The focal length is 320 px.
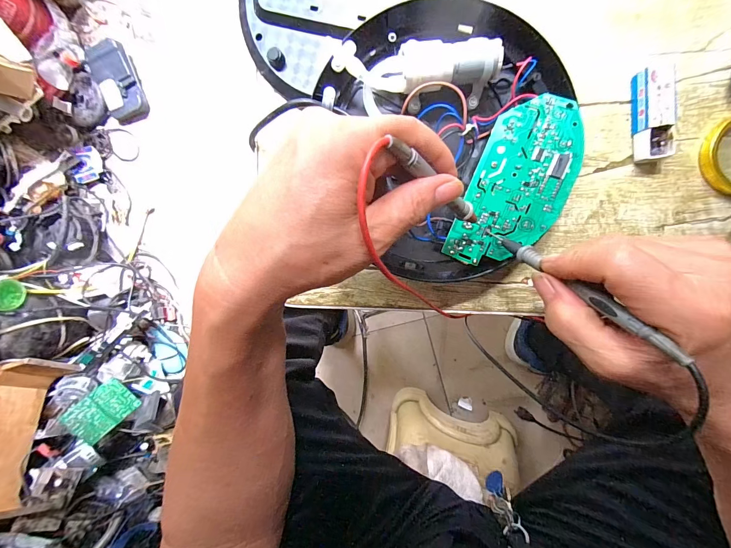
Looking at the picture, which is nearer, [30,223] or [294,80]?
[294,80]

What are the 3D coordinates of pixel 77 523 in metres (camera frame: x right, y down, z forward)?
(-0.641, 0.555, 0.721)

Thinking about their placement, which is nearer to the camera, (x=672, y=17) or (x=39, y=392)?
(x=672, y=17)

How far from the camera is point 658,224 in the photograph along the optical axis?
0.945 ft

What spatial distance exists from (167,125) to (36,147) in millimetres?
300

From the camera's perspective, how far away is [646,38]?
0.280 metres

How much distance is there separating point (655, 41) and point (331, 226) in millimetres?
346

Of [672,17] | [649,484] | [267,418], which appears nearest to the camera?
[267,418]

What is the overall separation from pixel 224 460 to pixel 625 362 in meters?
0.250

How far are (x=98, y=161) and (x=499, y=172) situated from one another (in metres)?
1.018

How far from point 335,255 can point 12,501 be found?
3.253 feet

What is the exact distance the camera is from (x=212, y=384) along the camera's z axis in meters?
0.181

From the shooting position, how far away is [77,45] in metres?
0.821

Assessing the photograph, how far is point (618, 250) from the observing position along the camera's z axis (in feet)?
0.554

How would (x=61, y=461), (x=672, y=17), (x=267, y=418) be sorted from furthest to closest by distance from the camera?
1. (x=61, y=461)
2. (x=672, y=17)
3. (x=267, y=418)

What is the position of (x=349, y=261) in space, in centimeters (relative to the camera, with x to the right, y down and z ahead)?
(-0.8, -0.6, 16.4)

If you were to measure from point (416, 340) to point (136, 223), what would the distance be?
82.0 centimetres

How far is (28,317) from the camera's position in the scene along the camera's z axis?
0.723 meters

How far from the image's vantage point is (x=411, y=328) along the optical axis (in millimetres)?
803

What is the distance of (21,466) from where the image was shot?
0.693 metres

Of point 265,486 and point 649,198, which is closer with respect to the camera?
point 265,486

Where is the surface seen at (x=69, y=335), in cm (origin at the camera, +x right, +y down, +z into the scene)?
(-72.4, 15.0, 79.4)

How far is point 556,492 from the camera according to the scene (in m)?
0.396
